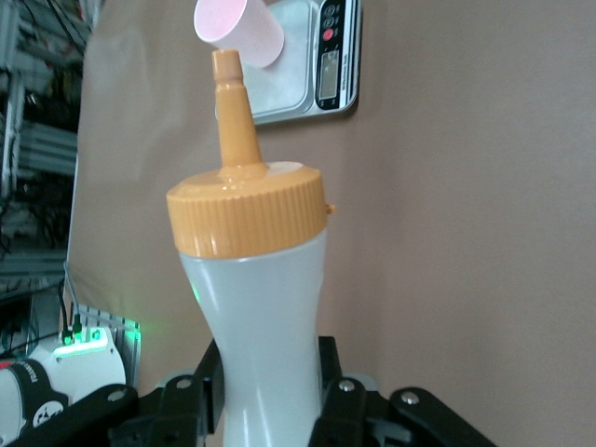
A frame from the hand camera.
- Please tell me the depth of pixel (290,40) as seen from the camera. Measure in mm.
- 431 millimetres
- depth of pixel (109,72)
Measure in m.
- 0.702 metres
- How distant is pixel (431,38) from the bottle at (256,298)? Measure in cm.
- 38.3 centimetres
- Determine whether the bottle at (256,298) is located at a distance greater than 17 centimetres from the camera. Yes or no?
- no
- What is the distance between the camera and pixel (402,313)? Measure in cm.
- 37.1 centimetres
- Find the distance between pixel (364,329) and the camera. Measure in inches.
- 15.4 inches
